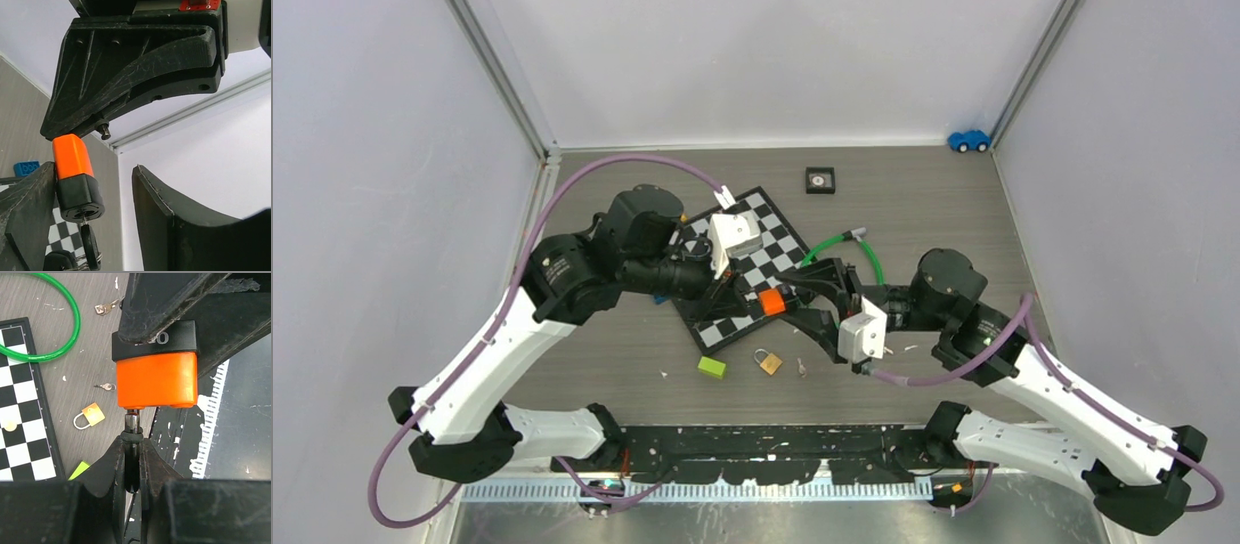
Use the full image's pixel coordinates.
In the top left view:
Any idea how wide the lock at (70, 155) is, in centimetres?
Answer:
Around 2.0 cm.
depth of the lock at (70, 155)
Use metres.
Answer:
Around 0.141 m.
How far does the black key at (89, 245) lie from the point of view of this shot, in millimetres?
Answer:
Around 130 mm.
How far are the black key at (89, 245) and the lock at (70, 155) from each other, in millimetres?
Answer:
Around 48 mm.
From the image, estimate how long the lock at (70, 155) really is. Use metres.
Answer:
Around 0.049 m.
